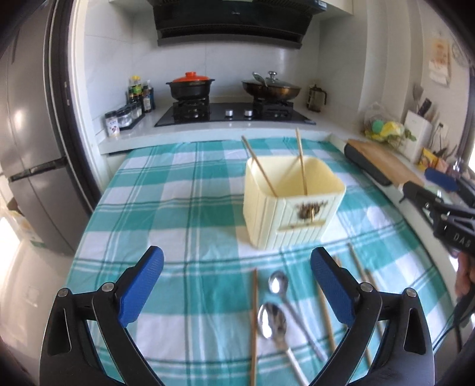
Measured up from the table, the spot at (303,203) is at 11 cm.
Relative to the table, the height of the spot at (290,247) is 0 cm.
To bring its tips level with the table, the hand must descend 17 cm.
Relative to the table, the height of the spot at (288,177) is 8 cm.
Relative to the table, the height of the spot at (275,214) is 9 cm.
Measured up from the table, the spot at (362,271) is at 0 cm.
